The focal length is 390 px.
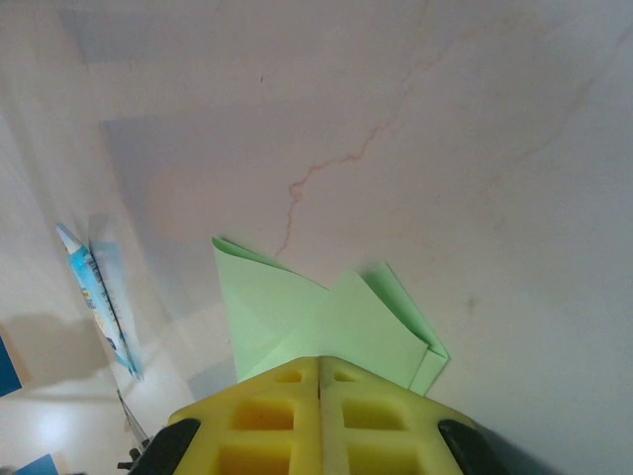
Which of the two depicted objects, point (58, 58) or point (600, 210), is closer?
point (600, 210)

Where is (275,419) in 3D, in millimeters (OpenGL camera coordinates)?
(-7, -34, -73)

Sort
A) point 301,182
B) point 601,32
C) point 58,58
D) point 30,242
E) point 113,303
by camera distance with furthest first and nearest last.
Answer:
point 30,242, point 113,303, point 58,58, point 301,182, point 601,32

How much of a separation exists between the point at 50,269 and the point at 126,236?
0.556 meters

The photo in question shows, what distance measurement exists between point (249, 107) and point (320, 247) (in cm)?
3.5

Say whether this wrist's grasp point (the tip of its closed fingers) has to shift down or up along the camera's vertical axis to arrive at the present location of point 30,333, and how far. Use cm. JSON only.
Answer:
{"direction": "down", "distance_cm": 12.8}

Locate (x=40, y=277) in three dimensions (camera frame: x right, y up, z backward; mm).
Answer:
(-469, -68, -658)

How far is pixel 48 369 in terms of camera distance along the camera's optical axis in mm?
656

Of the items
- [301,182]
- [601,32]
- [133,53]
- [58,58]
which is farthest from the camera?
[58,58]

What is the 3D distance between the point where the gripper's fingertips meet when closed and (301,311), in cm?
1.6

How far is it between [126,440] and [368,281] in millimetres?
835

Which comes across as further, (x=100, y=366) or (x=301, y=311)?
(x=100, y=366)

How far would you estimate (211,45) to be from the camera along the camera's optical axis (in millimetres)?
91

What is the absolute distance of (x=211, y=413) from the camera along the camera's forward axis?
0.066 m

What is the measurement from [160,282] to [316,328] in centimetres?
13.5

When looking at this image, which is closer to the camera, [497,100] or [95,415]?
[497,100]

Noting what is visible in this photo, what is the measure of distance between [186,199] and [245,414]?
8.3cm

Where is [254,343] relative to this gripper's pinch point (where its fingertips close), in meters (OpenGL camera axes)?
(-0.020, 0.000, -0.029)

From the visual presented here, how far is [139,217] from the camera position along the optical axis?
19.2 centimetres

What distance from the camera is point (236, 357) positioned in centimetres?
13.8

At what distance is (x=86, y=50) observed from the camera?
17.5 cm

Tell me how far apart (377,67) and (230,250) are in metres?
0.074

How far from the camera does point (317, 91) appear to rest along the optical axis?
6.8 cm

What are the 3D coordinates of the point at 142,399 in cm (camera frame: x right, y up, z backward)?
(-19.6, -18.5, -44.1)

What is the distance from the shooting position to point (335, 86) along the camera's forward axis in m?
0.064

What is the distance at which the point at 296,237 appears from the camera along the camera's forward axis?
8.7cm

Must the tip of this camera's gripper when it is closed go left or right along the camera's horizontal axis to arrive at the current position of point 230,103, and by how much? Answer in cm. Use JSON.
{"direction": "left", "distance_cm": 2.1}
